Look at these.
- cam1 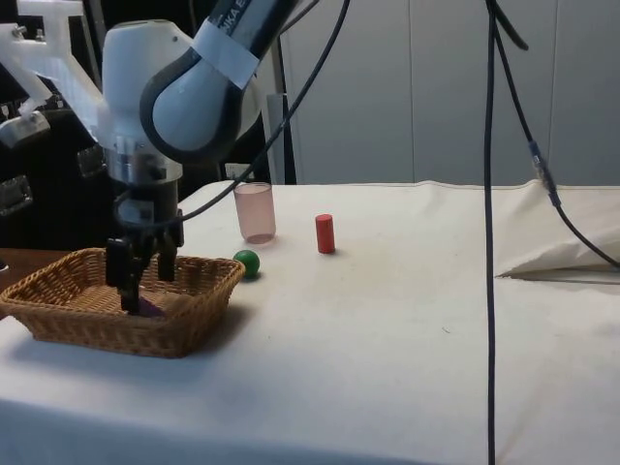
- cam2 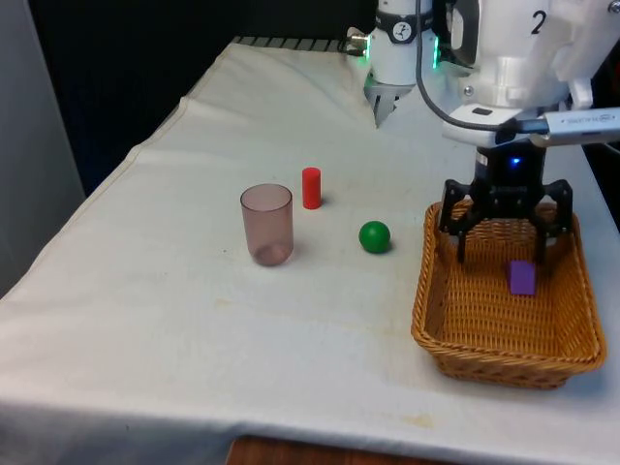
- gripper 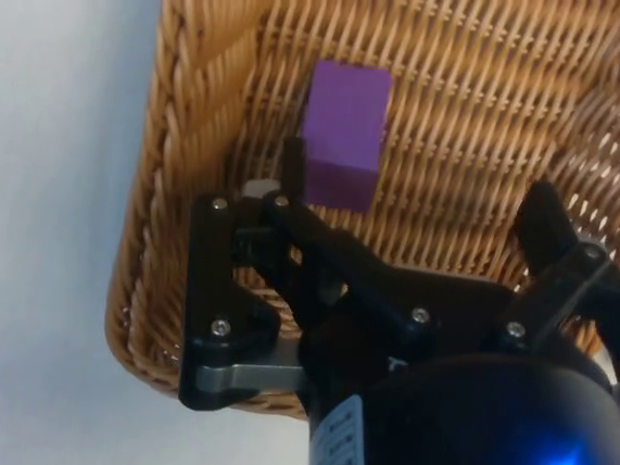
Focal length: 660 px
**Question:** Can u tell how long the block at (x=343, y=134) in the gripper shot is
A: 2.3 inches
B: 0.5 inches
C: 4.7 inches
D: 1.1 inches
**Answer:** A

